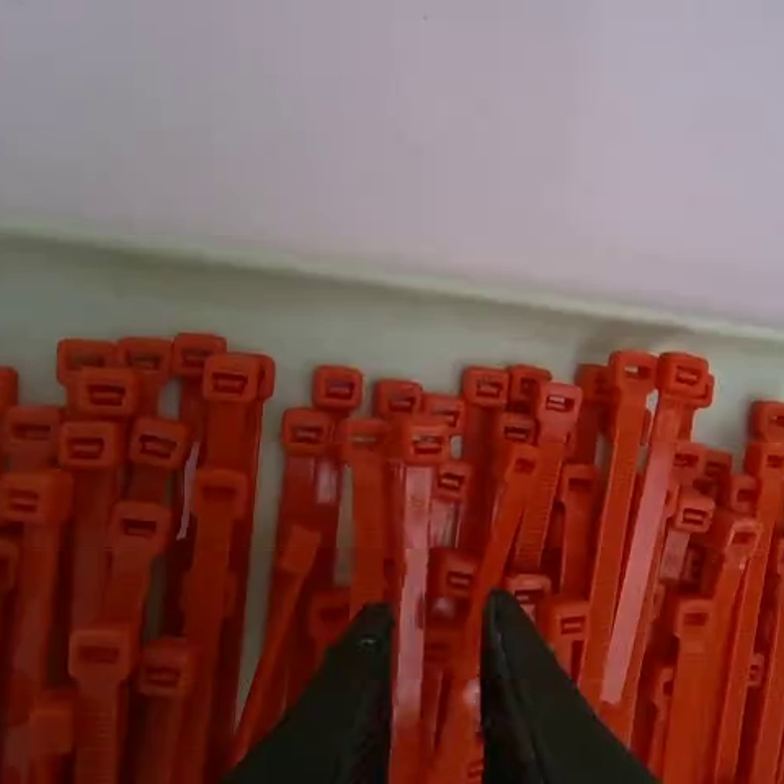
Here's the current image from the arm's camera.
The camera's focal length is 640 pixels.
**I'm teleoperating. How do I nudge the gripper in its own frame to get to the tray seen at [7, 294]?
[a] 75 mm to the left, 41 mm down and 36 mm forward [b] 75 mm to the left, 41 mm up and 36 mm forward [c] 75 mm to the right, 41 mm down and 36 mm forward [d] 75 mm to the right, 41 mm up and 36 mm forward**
[b] 75 mm to the left, 41 mm up and 36 mm forward

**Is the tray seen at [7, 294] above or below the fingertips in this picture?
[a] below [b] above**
[b] above

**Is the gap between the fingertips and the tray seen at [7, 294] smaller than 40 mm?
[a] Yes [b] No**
[b] No

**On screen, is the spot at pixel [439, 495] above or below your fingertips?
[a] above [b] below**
[a] above

